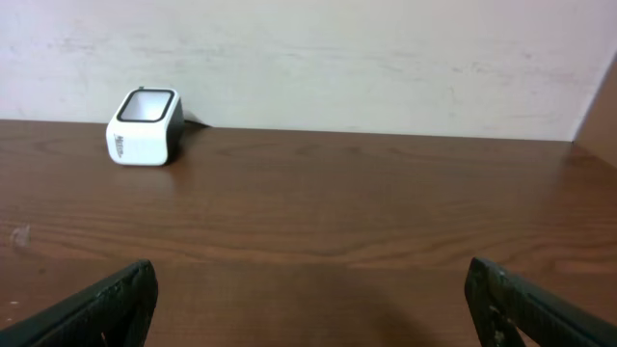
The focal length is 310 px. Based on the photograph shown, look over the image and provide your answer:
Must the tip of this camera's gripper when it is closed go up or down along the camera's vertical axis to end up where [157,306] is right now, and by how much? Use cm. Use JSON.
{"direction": "down", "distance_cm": 8.4}

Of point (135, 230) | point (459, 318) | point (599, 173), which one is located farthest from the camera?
point (599, 173)

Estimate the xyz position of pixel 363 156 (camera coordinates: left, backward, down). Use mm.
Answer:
(-99, -533, -27)

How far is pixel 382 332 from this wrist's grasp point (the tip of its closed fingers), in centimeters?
20.4

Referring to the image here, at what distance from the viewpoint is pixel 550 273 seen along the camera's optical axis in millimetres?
324

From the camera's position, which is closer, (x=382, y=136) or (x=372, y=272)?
(x=372, y=272)

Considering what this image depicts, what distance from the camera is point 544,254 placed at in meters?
0.348

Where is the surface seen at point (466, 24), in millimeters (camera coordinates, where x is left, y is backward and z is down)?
(-268, -518, -247)

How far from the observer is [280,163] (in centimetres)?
50.1

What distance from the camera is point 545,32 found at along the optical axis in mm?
524

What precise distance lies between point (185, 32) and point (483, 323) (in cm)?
58.5

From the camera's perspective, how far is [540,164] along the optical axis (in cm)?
54.0

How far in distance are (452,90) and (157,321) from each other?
0.576 meters

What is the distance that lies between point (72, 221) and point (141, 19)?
35.3 centimetres

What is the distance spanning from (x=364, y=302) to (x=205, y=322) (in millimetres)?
141

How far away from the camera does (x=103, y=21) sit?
0.527m

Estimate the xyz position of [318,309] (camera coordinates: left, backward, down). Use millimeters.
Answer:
(-12, -277, 122)

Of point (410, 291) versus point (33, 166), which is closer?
point (410, 291)

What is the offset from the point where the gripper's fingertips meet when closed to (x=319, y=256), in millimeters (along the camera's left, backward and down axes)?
(-15, -238, 55)

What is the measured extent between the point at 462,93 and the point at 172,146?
0.520 metres

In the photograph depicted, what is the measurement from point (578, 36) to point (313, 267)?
0.599 meters

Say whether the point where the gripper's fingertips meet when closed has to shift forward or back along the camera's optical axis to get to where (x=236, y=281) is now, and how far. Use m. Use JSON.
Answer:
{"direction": "forward", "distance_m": 0.205}

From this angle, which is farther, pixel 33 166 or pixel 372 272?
pixel 33 166

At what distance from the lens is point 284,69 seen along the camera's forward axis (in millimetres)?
560

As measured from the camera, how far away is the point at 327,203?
41.4cm

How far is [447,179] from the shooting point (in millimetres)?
481

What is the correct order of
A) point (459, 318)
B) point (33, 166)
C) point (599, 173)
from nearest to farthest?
point (459, 318)
point (33, 166)
point (599, 173)
